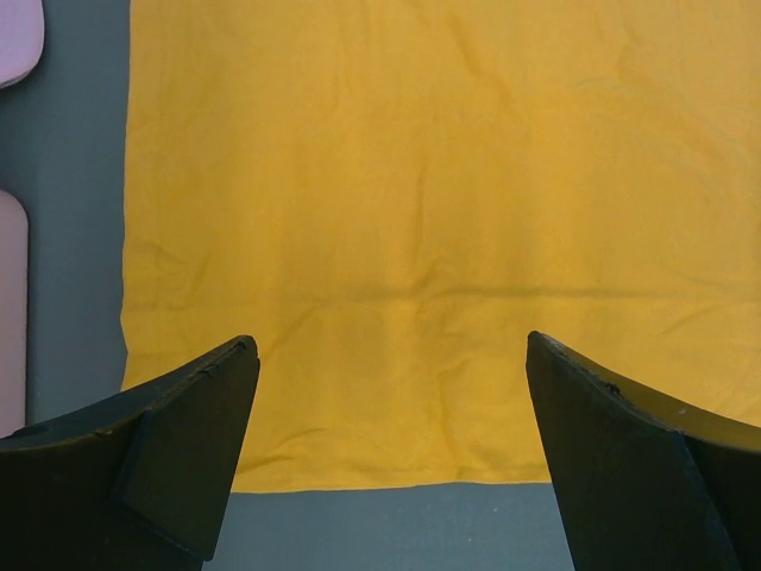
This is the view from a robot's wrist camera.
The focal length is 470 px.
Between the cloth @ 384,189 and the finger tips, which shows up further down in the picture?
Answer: the finger tips
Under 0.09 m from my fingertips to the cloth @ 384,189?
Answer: no
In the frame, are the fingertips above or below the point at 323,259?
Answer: below
